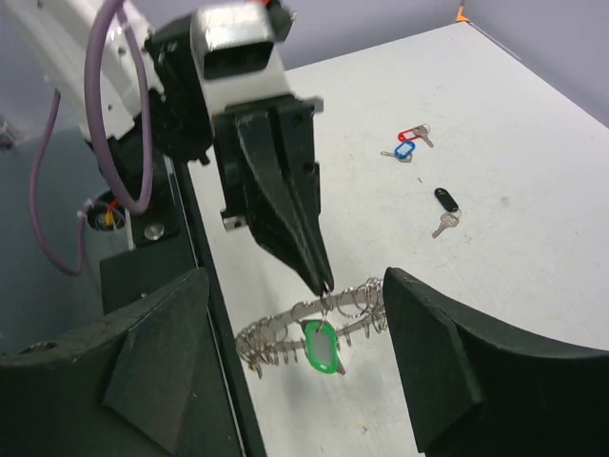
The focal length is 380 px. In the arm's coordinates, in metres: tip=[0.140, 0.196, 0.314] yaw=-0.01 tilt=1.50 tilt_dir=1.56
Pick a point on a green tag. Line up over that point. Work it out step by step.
Green tag: pixel (320, 335)
Spot straight below the gripper: (319, 418)
Error right in the picture ≈ 0.007 m
Error up in the picture ≈ 0.019 m
Picture right, in the arm's axes = (cos(yaw), sin(yaw)) = (cos(-0.01), sin(-0.01)) = (1.000, -0.010)
Picture up, in the arm's axes = (-sin(yaw), cos(yaw)) = (0.010, 1.000)
Move = error right × picture right + error up × picture up = 0.007 × (1.000, -0.010) + 0.019 × (0.010, 1.000) = (0.007, 0.019) m
New position = tip + move = (0.140, 0.196) + (0.007, 0.019) = (0.147, 0.215) m
Distance to move = √(0.007² + 0.019²) = 0.02025 m
Lined up before the move (within 0.02 m)? 0.02025 ≥ 0.02, so no
